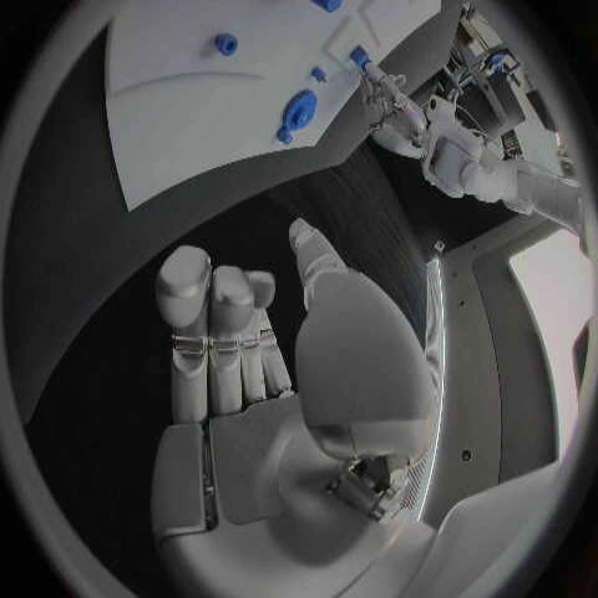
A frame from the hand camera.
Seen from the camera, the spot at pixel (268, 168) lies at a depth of 30.3 centimeters.
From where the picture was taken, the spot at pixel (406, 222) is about 209.8 centimeters away.
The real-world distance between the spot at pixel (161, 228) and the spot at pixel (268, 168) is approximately 22.3 centimeters.
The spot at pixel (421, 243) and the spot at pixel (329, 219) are 227.2 centimeters apart.
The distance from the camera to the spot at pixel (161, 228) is 19.0 centimeters.
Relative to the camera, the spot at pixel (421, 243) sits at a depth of 228.7 centimeters.
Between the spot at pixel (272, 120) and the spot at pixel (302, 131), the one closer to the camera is the spot at pixel (272, 120).
